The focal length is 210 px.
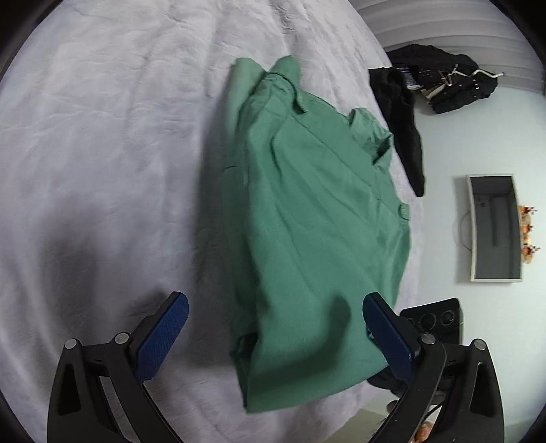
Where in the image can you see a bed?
(102,143)

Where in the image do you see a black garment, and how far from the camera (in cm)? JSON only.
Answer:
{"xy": [406, 129], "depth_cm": 46.0}

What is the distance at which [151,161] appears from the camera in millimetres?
116

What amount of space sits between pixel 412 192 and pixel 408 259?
0.837ft

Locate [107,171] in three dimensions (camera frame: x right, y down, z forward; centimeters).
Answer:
(-10.2, -3.2, 9.7)

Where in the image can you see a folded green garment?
(314, 218)

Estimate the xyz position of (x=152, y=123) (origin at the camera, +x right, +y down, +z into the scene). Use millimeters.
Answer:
(-81, -67, 114)

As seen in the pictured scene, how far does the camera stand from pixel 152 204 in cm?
11.7

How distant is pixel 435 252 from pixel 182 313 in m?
1.628

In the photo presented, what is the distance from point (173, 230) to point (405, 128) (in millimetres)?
612

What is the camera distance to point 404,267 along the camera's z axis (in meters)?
0.457

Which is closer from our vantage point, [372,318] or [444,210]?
[372,318]

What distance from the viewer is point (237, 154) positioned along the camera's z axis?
0.143 metres

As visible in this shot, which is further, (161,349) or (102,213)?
(102,213)

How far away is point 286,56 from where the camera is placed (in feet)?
0.627

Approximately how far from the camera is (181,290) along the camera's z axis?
127 mm

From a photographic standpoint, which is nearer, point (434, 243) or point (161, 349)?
point (161, 349)

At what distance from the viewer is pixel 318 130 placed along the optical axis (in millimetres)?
219

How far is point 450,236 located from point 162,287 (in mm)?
1684

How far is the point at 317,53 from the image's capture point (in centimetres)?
22.8
